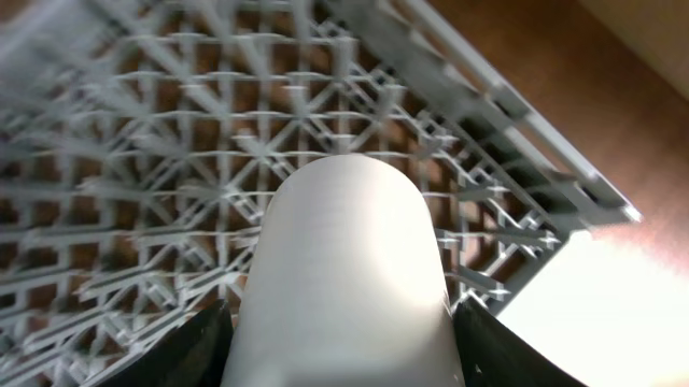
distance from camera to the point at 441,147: 13.5 in
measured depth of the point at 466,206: 13.5 in
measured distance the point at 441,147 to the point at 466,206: 2.5 in
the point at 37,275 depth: 13.0 in
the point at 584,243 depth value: 13.5 in
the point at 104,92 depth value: 13.4 in
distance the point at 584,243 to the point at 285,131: 12.4 in
